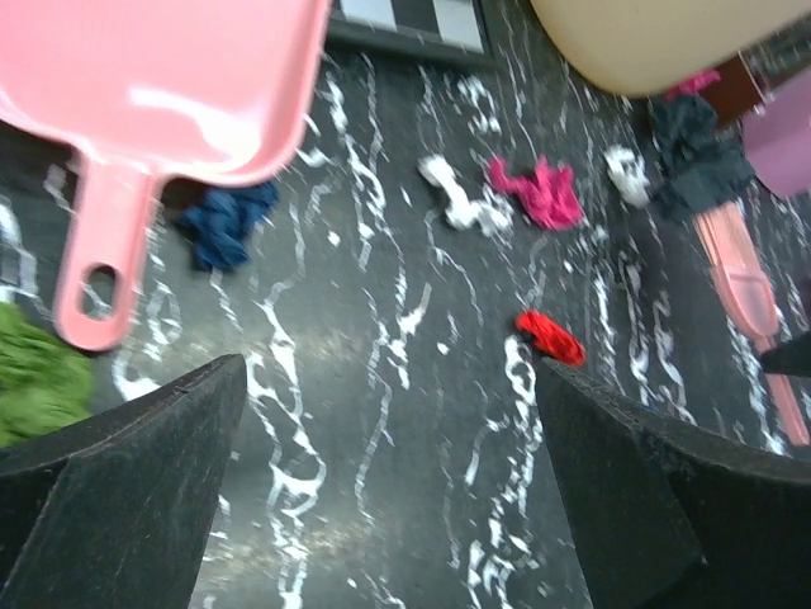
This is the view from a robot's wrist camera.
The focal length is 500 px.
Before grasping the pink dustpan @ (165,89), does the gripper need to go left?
Yes.
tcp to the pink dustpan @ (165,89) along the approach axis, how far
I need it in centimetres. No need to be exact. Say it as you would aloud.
Thirteen centimetres.
